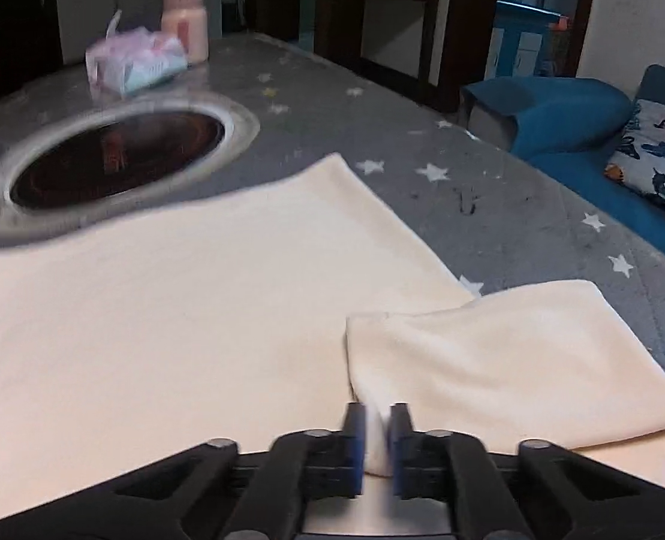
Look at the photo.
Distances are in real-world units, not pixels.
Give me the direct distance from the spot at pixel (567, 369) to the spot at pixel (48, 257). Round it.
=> The distance is about 31 cm.
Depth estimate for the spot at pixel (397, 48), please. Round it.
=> It's 257 cm away.
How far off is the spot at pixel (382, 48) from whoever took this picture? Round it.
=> It's about 271 cm away.
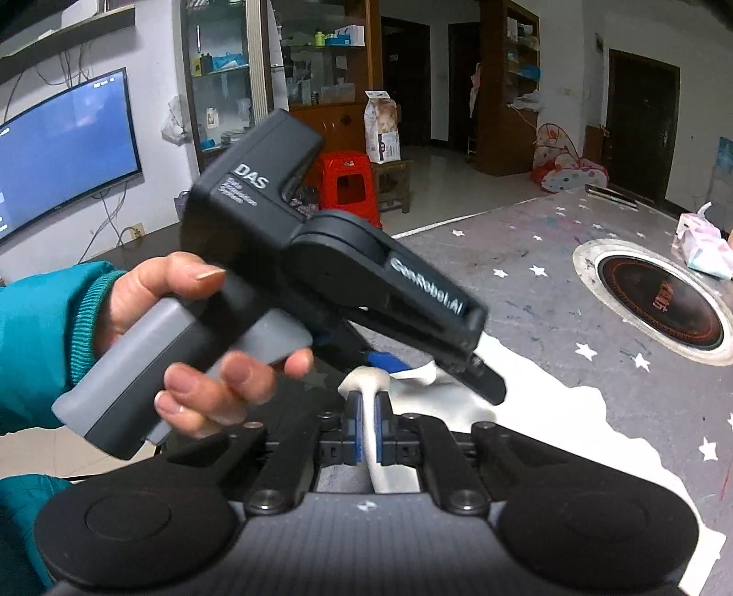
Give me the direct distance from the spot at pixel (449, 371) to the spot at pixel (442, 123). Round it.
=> The distance is about 504 cm.
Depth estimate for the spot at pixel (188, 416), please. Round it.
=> It's 12 cm away.
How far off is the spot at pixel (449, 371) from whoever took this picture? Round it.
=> It's about 16 cm away.
